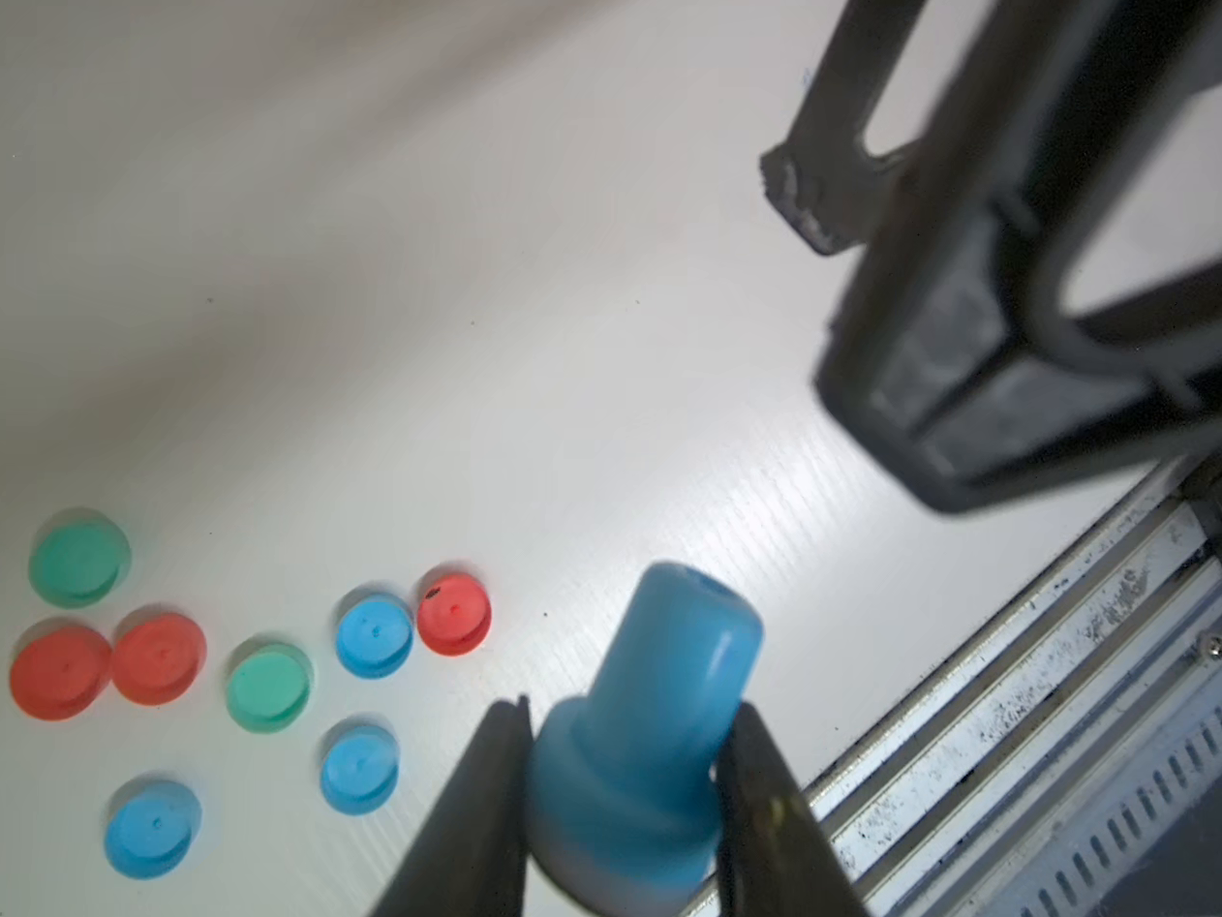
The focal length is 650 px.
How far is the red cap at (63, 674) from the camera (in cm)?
20.6
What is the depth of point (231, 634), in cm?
22.6
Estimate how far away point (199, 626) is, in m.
0.224
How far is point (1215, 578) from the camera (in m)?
0.308
